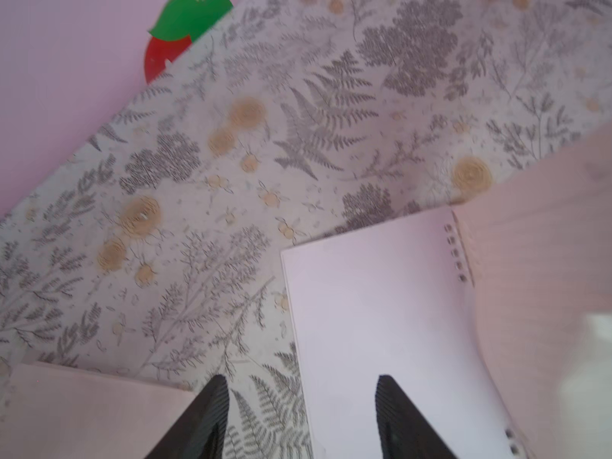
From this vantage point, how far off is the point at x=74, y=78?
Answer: approximately 244 mm
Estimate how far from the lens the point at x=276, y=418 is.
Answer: approximately 195 mm
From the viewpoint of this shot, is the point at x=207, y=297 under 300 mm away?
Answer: yes
